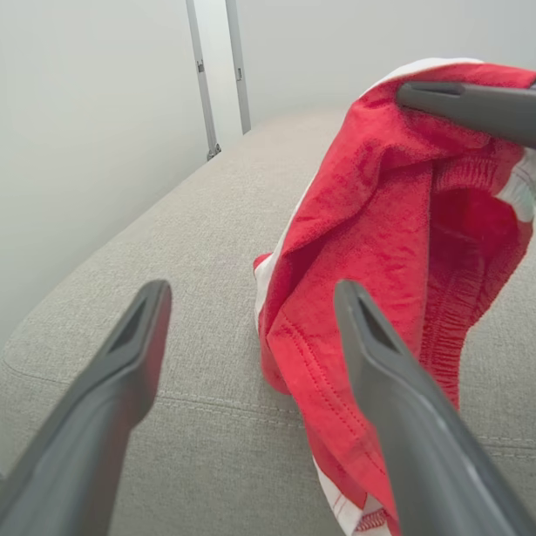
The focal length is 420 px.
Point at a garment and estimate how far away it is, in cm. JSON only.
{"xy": [404, 224], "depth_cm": 18.5}
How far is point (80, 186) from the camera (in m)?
0.878
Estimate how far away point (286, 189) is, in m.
0.556
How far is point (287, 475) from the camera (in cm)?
27.8
